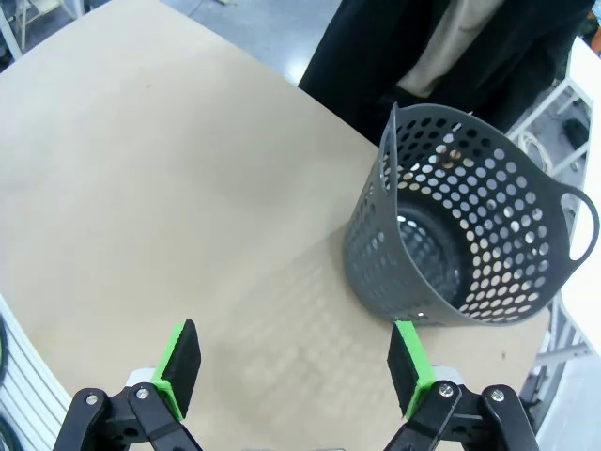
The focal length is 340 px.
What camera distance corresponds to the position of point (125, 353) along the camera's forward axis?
36.6 centimetres

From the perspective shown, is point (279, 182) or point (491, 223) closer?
point (491, 223)

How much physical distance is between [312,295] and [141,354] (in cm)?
23.2

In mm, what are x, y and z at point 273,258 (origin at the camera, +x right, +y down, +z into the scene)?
(-36, 29, 446)

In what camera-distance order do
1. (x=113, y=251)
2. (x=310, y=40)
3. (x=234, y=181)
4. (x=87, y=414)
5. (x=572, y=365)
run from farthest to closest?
(x=310, y=40)
(x=572, y=365)
(x=234, y=181)
(x=113, y=251)
(x=87, y=414)

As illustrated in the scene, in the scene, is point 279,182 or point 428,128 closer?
point 428,128

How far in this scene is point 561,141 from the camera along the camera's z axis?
2.20 meters

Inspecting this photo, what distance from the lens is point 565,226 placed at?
0.988 ft

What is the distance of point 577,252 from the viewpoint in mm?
584

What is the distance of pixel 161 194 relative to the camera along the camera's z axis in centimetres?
45.0

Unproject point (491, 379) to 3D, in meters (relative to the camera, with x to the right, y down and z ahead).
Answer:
(0.296, 0.221, 0.439)

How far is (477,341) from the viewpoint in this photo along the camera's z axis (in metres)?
0.46

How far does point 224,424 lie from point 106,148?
0.43m

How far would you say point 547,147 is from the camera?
210.6 centimetres

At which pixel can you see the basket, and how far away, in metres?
(470, 226), 0.453 metres

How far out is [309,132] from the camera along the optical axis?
53.2cm

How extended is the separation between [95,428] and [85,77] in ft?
2.15

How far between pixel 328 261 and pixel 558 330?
179.8cm
